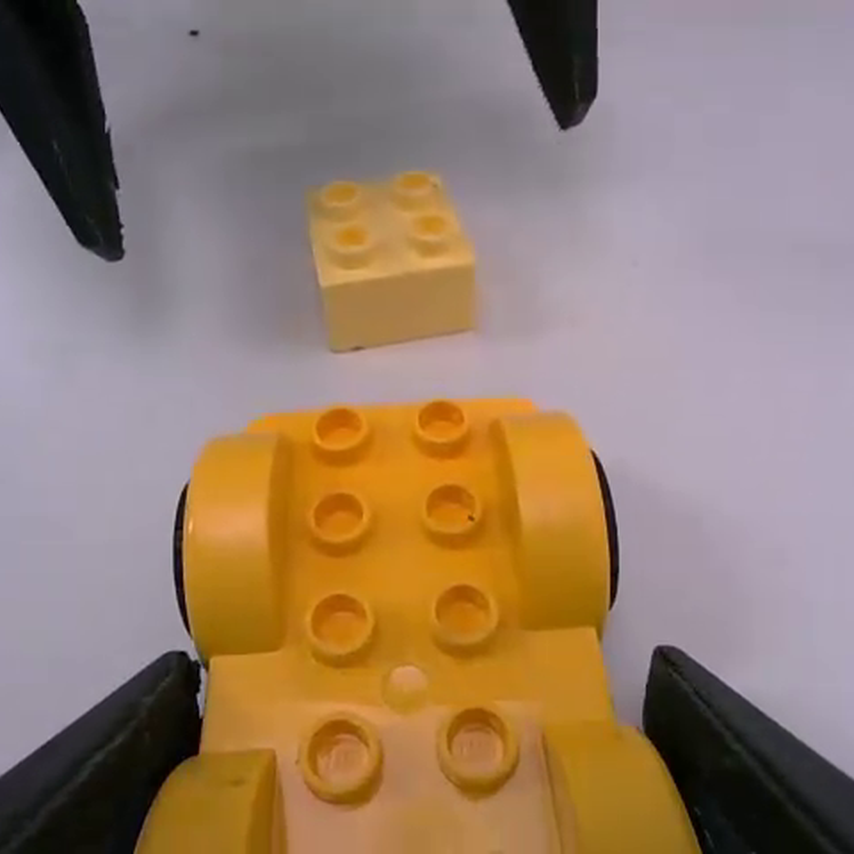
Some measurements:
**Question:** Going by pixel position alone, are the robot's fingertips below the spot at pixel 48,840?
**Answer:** no

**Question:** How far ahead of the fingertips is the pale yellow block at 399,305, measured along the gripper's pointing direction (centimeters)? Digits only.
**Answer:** 7.4

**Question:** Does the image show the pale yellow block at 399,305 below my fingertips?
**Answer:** no

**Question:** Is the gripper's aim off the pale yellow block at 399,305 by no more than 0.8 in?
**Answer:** no

